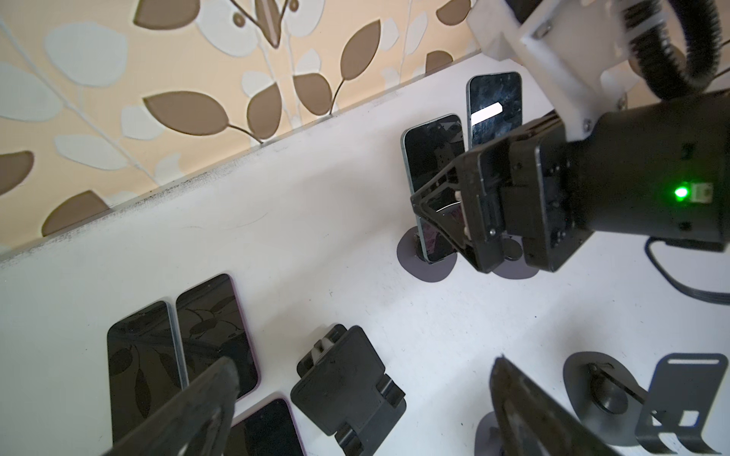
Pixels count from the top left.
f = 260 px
What planar move lines the claw up with the black holder at (346,395), no forward motion in centimeters?
Answer: left 1.5cm, then down 12.4cm
Are my finger tips less than 80cm off from the black phone at (492,91)? Reply YES or NO.
Answer: YES
How far should I advance the hand so its fingertips are level with the black holder at (346,395) in centimeters?
Answer: 6.7cm
